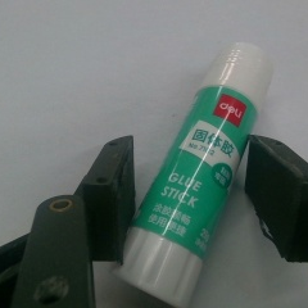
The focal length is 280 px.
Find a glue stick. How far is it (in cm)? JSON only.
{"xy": [198, 179], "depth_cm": 7.7}
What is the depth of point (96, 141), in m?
0.12
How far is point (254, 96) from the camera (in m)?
0.09
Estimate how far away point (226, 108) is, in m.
0.09
